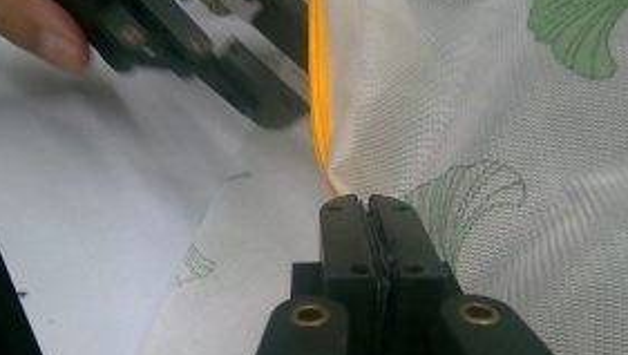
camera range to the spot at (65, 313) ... 19.2 cm.
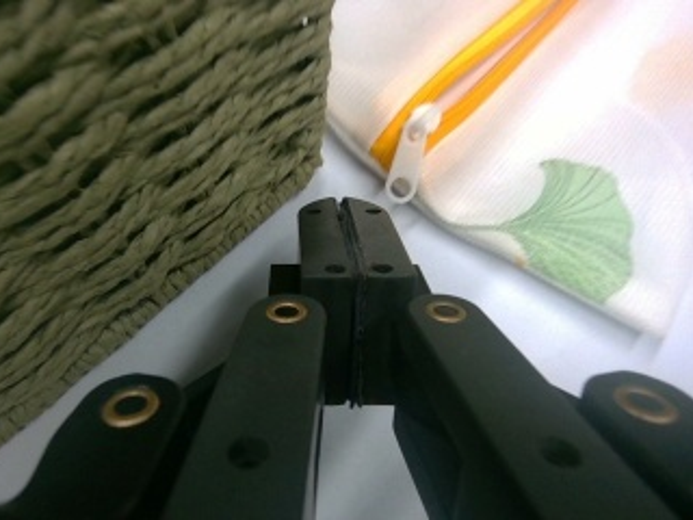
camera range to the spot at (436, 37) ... 16.7 cm.
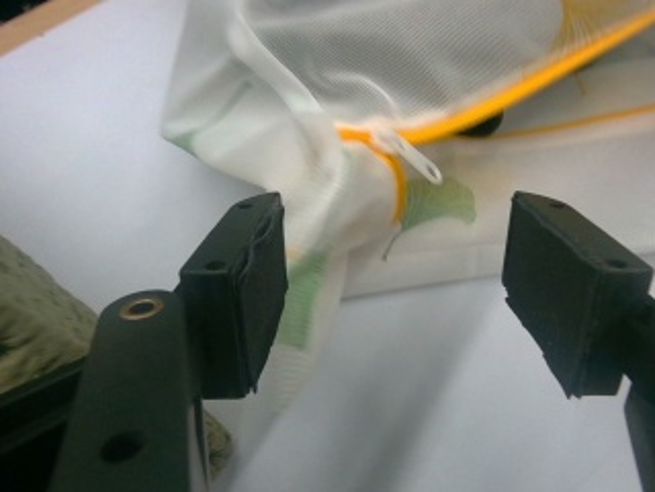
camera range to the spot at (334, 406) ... 16.6 cm.
